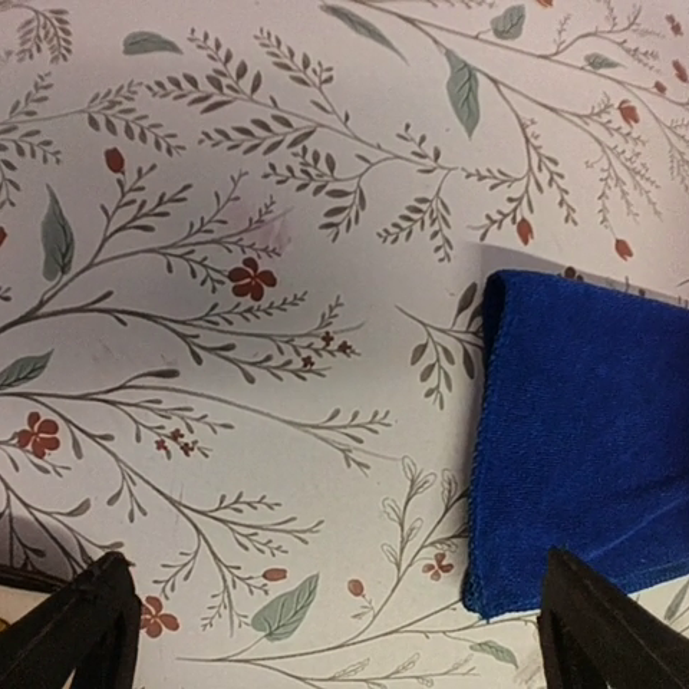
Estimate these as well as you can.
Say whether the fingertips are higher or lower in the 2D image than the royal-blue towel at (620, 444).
Lower.

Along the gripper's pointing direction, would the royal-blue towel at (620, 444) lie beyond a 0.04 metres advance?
Yep.

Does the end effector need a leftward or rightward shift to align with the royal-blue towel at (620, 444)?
right

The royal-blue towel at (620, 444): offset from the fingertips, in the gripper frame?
Right: 0.123 metres / down: 0.035 metres / forward: 0.086 metres.

